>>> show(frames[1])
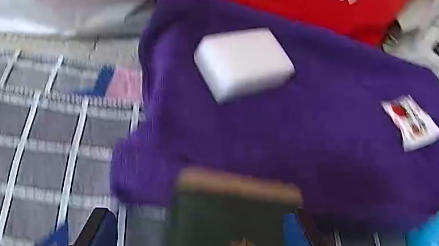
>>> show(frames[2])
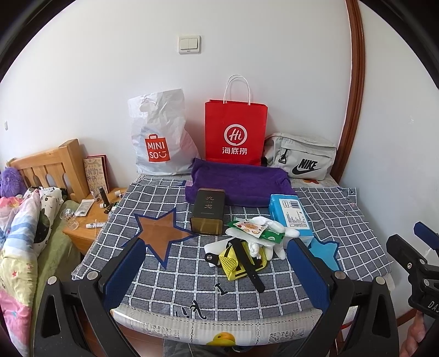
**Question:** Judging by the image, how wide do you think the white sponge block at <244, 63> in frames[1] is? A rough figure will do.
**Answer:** 6 centimetres

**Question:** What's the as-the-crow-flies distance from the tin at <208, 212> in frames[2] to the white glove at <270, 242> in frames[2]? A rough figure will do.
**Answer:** 16 centimetres

